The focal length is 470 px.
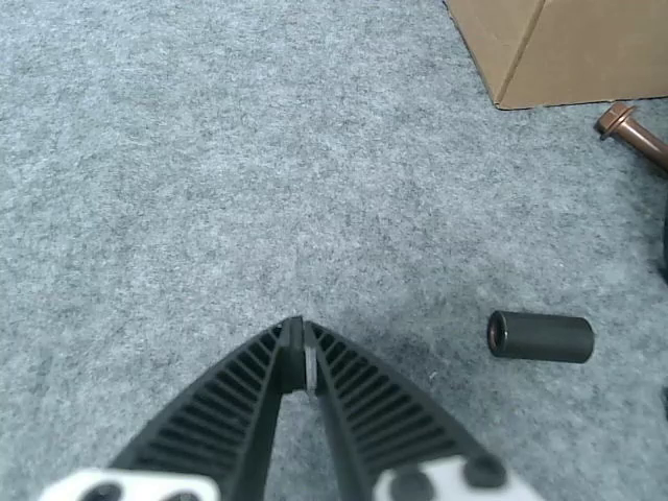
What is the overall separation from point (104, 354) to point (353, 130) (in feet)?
0.510

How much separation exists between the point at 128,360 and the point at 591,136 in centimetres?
24.9

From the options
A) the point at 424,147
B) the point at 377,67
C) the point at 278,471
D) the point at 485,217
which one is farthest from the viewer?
the point at 377,67

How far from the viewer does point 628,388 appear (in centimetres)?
18.4

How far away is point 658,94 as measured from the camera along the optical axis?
0.874ft

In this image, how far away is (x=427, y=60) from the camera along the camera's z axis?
0.276m

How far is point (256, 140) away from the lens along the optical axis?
0.239 metres

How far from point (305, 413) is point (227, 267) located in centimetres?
6.9

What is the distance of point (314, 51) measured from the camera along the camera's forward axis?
275mm

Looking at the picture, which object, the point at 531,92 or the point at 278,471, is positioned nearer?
the point at 278,471

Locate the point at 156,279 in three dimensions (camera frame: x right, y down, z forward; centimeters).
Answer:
(-7.4, 1.2, 19.7)

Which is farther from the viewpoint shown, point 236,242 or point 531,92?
point 531,92

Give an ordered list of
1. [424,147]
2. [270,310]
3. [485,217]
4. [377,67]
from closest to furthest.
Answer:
[270,310] → [485,217] → [424,147] → [377,67]

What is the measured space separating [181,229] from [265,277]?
0.148 ft

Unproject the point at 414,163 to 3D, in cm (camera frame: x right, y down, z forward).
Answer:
(4.1, -4.4, 23.6)

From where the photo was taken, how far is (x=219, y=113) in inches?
9.72

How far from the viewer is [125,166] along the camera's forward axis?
0.741 feet

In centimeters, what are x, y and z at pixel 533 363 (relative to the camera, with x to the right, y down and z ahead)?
(8.0, 4.5, 18.7)

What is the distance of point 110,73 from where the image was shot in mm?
257

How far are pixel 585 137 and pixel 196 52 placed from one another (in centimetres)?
21.8

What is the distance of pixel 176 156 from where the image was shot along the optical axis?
231mm

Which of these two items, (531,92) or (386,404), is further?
(531,92)

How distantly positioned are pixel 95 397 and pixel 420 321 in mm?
127
